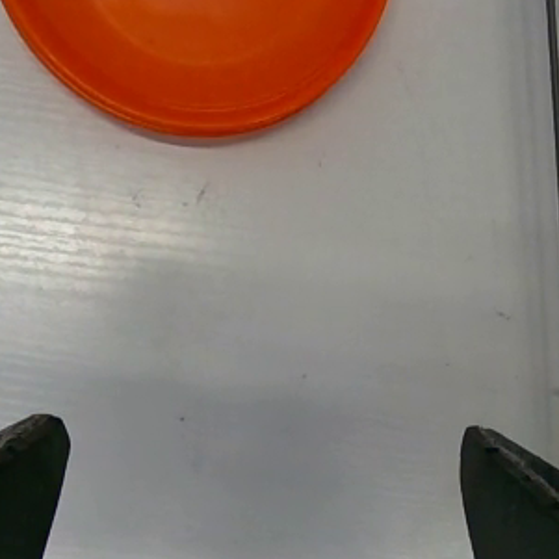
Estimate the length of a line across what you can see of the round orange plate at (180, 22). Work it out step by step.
Actual size ≈ 13.8 cm
Edges: (12, 22), (379, 22)
Apparent size = 379 − 12 = 367 px
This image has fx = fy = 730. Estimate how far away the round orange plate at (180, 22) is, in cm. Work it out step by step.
Distance = focal length × actual size ÷ apparent size = 730 × 13.8 ÷ 367 = 27.4 cm
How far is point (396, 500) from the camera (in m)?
0.324
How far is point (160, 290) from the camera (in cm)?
29.6
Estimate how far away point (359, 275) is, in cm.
31.1
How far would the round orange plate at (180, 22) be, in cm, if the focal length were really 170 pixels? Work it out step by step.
Distance = focal length × actual size ÷ apparent size = 170 × 13.8 ÷ 367 = 6.4 cm
